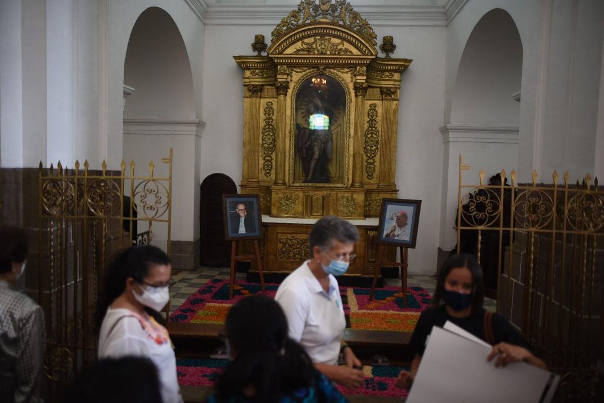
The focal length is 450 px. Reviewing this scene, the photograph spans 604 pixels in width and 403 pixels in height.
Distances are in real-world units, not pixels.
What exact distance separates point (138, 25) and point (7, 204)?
14.8 ft

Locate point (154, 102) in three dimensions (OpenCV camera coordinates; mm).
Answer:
(-2764, -1843, 8430)

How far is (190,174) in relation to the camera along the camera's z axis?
8453mm

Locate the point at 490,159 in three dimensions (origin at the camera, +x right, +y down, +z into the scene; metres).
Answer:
(3.42, -0.76, 8.17)

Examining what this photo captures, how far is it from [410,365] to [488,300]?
3.63 meters

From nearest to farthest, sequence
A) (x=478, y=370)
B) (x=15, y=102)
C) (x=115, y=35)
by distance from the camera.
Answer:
(x=478, y=370) → (x=15, y=102) → (x=115, y=35)

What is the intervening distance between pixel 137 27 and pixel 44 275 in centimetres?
492

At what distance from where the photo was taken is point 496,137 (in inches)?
320

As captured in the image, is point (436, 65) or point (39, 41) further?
point (436, 65)

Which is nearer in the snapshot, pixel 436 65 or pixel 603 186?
pixel 603 186

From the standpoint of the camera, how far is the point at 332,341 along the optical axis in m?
2.38

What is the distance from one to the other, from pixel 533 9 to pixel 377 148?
4.03m

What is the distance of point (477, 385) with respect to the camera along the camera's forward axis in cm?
200

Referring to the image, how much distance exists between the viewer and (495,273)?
7.14m

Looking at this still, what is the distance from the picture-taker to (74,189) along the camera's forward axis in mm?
3533

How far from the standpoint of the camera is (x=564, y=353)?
3320 mm

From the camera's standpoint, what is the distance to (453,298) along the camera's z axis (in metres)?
2.17

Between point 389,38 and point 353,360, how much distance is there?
7139 mm

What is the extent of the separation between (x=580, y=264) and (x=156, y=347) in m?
2.90

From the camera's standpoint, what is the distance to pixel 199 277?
8.10m

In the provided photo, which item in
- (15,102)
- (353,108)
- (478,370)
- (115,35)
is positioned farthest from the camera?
(353,108)

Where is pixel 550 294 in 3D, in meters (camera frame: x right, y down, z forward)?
(1.82, 0.68, 3.29)

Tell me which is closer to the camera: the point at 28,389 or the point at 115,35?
the point at 28,389
